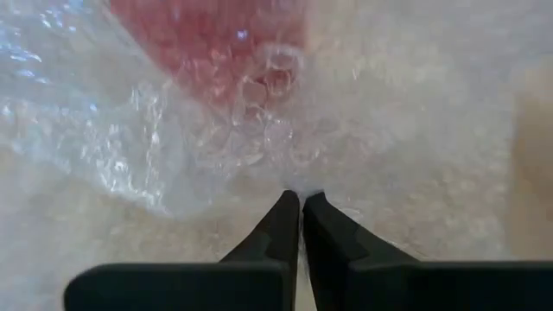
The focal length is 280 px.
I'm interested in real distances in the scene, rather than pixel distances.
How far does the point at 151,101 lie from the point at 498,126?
0.753 feet

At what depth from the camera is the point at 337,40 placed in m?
0.202

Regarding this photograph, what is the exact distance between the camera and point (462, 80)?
18.7 centimetres

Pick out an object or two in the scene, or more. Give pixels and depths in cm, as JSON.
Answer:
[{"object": "red mug", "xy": [212, 35], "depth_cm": 20.6}, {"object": "bubble wrap", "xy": [217, 147], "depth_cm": 18.4}]

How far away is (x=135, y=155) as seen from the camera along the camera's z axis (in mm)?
186

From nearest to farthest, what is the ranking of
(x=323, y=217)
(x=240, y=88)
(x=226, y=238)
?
(x=323, y=217) → (x=226, y=238) → (x=240, y=88)

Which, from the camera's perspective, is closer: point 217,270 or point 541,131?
point 217,270

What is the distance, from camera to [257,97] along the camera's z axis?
0.192 meters

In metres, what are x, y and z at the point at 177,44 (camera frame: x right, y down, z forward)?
(-0.072, -0.083, 0.205)

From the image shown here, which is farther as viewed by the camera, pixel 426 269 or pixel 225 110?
pixel 225 110

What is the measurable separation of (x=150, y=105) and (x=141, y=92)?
0.014m

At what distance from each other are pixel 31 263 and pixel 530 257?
0.291m

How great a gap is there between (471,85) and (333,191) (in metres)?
0.118

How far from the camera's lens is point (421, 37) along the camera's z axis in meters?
0.199

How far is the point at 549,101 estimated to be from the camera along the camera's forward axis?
0.585ft

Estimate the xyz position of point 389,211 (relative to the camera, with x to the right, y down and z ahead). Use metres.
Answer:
(0.067, 0.032, 0.165)

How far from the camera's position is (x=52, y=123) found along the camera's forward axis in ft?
0.644

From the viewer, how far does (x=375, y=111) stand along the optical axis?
185mm
